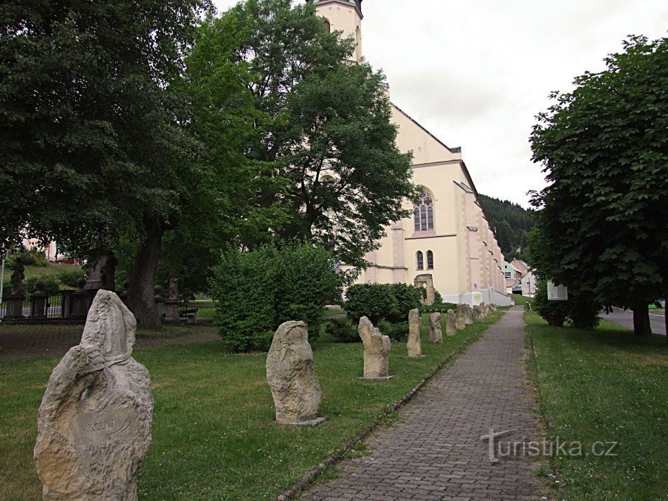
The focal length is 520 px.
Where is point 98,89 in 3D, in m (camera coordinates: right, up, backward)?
(-5.88, 4.02, -12.94)

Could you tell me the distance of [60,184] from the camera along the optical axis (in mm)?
12305

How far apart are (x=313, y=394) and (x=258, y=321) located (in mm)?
7630

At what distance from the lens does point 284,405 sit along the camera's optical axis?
6.98 meters

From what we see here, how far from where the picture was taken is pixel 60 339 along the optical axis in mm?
16887

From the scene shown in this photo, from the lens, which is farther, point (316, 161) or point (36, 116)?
point (316, 161)

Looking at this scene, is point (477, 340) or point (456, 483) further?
point (477, 340)

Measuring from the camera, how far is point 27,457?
5393mm

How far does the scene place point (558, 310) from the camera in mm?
24458

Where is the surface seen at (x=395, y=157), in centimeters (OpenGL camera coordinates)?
(301, 457, -2568)

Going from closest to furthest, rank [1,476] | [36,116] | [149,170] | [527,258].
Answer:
[1,476] < [36,116] < [149,170] < [527,258]

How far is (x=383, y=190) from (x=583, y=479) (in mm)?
21318

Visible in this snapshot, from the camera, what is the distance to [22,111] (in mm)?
11812

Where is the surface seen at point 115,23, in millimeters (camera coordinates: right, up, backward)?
(-5897, 6122, -13985)

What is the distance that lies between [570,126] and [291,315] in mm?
9917

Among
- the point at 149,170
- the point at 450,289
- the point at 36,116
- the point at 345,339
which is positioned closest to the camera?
the point at 36,116

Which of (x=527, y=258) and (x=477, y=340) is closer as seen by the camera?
(x=477, y=340)

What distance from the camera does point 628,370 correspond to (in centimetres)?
1095

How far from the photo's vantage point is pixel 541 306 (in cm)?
2632

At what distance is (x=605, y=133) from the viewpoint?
1432 centimetres

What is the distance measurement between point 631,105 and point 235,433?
1350 cm

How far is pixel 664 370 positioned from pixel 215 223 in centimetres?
1502

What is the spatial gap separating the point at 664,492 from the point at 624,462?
794 mm
